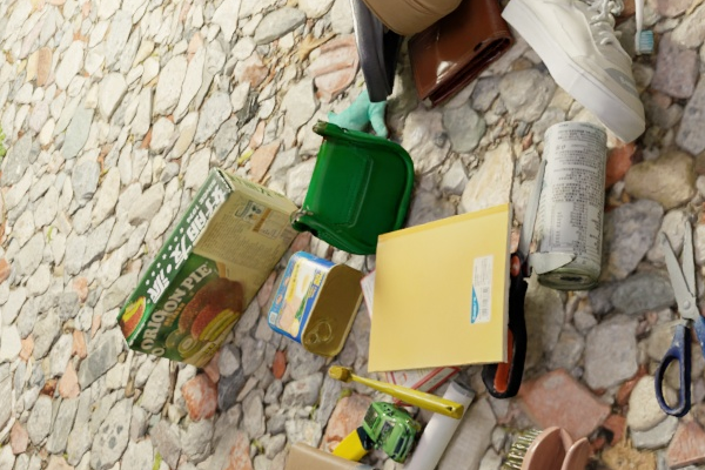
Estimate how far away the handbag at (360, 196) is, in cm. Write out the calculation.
Edges: (371, 133), (345, 252)
True size ≈ 12.9 cm
Size in pixels = √((371 − 345)² + (252 − 133)²) = 122 px
Focal length ≈ 1080 px
Distance from the camera = focal length × true size / size in pixels = 1080 × 12.9 / 122 = 114.2 cm
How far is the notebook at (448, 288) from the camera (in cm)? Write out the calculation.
Edges: (440, 218), (440, 366)
True size ≈ 14.1 cm
Size in pixels = 366 − 218 = 148 px
Distance from the camera = focal length × true size / size in pixels = 1080 × 14.1 / 148 = 102.9 cm
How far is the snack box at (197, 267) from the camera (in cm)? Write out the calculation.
Edges: (264, 187), (149, 354)
True size ≈ 24.4 cm
Size in pixels = √((264 − 149)² + (354 − 187)²) = 203 px
Distance from the camera = focal length × true size / size in pixels = 1080 × 24.4 / 203 = 129.8 cm
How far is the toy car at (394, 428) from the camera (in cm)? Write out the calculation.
Edges: (364, 416), (416, 442)
True size ≈ 5.7 cm
Size in pixels = √((416 − 364)² + (442 − 416)²) = 58 px
Distance from the camera = focal length × true size / size in pixels = 1080 × 5.7 / 58 = 106.1 cm
